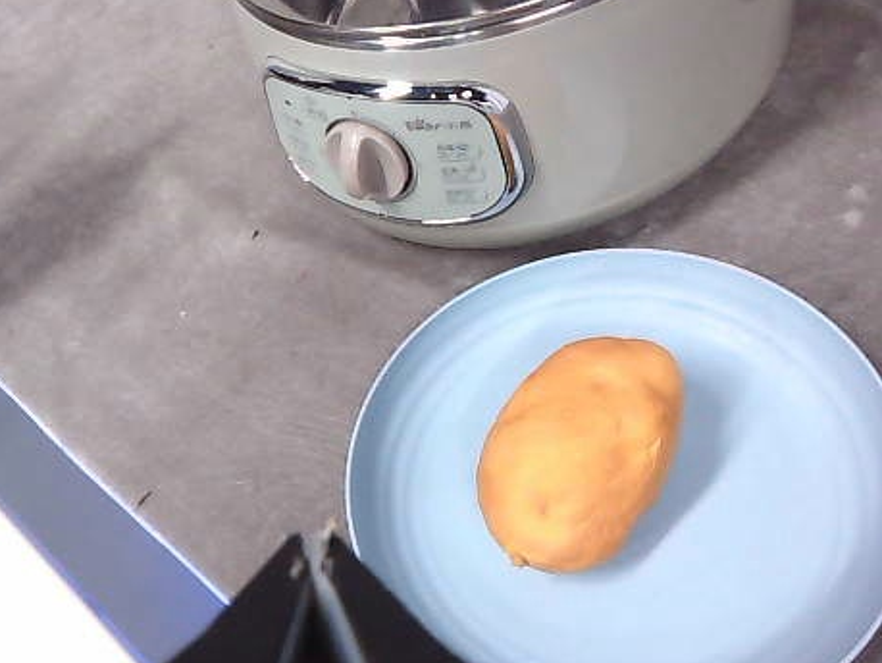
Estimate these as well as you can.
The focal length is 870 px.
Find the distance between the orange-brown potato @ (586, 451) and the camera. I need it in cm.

Approximately 29.4 cm.

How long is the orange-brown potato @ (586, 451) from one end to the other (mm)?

My estimate is 92 mm.

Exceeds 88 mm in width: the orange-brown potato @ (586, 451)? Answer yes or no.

No.

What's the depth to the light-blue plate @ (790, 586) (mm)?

Roughly 303 mm.

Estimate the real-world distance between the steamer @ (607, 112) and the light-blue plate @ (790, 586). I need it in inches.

Around 7.2 in.

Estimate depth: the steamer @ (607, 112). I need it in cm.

Approximately 33.0 cm.

